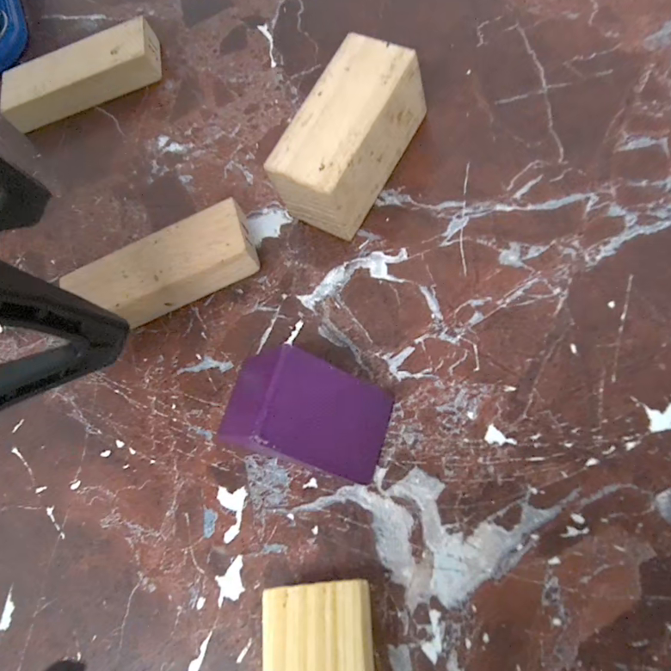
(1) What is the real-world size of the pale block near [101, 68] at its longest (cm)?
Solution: 8.0 cm.
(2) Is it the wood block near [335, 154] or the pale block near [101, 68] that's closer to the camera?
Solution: The wood block.
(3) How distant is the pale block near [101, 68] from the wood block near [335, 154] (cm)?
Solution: 14.3 cm.
